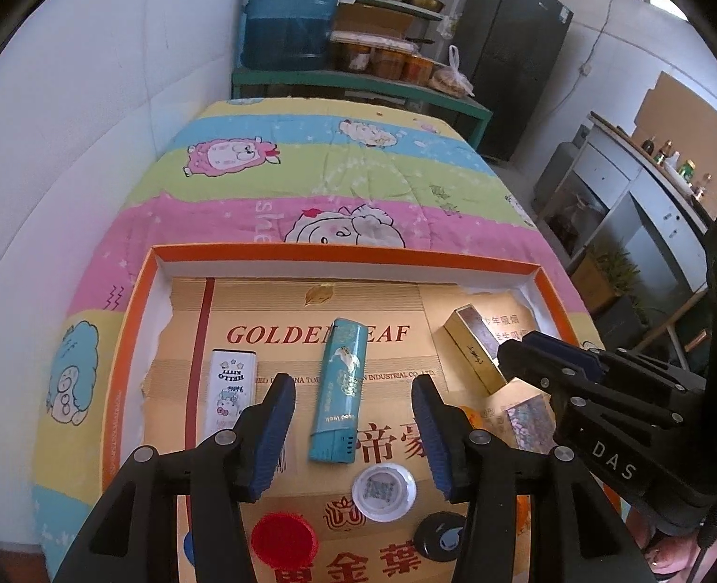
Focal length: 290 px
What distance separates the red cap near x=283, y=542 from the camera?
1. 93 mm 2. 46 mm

1

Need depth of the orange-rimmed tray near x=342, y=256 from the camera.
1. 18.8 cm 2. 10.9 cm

1

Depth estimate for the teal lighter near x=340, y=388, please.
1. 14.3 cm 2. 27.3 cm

1

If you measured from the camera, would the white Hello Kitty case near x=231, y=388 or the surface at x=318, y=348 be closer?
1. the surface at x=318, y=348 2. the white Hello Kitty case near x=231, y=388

2

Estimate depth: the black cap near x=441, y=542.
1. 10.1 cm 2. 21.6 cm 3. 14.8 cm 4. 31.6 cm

1

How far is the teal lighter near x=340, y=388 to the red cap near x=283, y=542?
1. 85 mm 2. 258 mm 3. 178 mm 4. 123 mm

1

